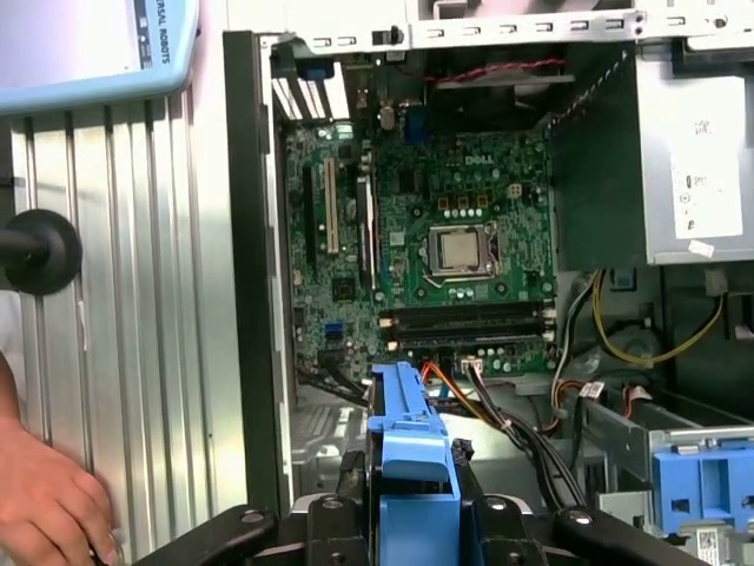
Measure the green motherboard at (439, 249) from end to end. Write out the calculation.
Physical size ≈ 24.4 cm
Edges: (291, 251), (552, 249)
Size in pixels = sqrt((552 - 291)^2 + (251 - 249)^2) = 261 px
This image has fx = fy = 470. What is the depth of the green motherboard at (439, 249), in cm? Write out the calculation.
Depth = focal length * physical size / size in pixels = 470 * 24.4 / 261 = 43.9 cm
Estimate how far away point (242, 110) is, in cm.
28.0
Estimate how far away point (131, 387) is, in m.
0.45
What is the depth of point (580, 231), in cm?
39.4
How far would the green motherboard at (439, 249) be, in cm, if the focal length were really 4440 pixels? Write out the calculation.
Depth = focal length * physical size / size in pixels = 4440 * 24.4 / 261 = 415.1 cm
